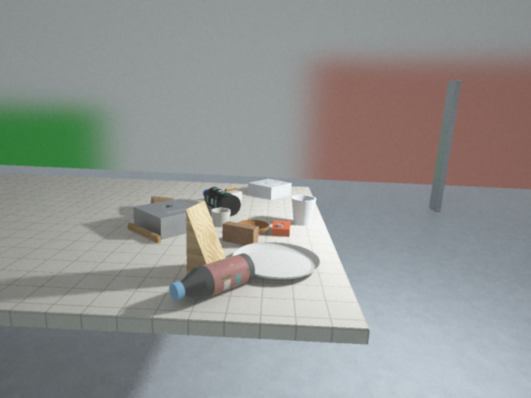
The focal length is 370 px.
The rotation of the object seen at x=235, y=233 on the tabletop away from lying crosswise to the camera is 25°.
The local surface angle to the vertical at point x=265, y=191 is 1°.
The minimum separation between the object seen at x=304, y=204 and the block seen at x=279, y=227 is 3.7 cm.
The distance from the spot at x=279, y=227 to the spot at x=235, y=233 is 14.0 cm.
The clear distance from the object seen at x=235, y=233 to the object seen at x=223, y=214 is 8.2 cm.
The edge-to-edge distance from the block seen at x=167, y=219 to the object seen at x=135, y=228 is 1.2 cm.
